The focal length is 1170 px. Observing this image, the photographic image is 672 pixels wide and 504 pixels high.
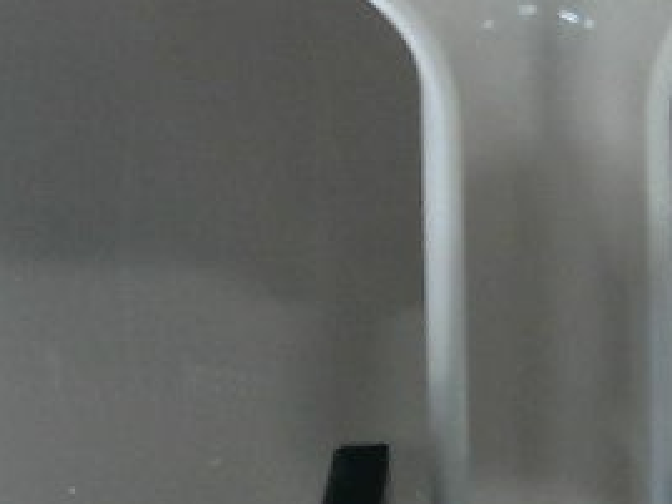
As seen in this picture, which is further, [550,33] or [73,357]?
[73,357]

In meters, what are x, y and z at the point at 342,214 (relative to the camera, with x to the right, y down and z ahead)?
(0.001, -0.007, 0.215)

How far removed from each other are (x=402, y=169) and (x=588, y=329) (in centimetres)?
6.9

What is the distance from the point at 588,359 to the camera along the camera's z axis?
0.15 m

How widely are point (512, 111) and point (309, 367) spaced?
3.46 inches

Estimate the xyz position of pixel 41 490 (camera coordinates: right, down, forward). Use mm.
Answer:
(-56, 46, 234)

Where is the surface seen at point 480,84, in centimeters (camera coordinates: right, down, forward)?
(1.9, -2.2, 15.0)

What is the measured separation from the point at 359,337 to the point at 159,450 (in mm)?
45

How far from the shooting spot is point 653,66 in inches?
5.47

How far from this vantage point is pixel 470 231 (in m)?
0.15

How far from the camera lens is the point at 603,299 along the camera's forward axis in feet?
0.49

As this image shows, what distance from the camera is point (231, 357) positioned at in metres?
0.22

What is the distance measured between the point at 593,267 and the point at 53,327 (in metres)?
0.11

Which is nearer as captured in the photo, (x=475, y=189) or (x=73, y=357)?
(x=475, y=189)

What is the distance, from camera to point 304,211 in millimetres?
215

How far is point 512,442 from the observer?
0.15m

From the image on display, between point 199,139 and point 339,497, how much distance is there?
0.09 m

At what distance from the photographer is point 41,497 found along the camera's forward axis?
0.770 ft

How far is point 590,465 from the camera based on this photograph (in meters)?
0.15

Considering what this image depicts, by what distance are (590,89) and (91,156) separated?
0.10 m
